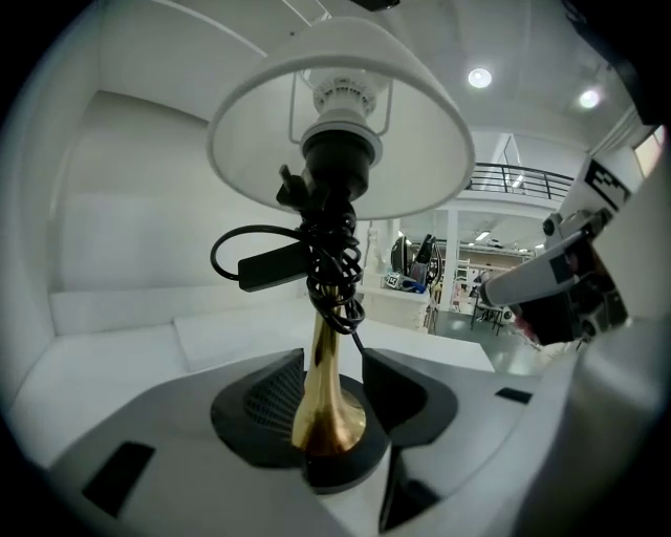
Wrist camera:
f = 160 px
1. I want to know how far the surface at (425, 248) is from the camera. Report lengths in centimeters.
111.1
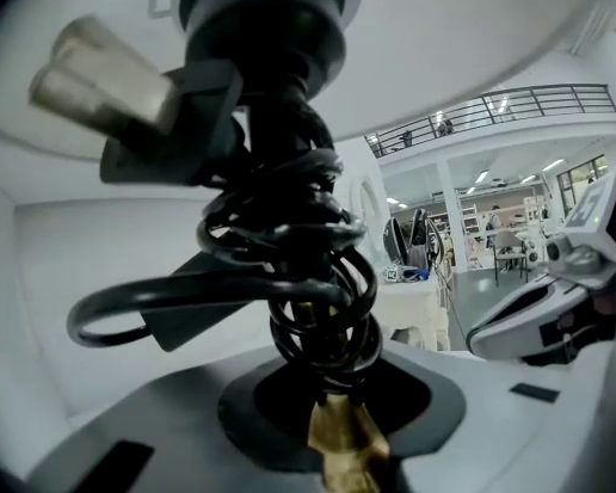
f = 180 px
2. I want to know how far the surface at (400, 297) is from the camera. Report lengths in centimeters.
91.7
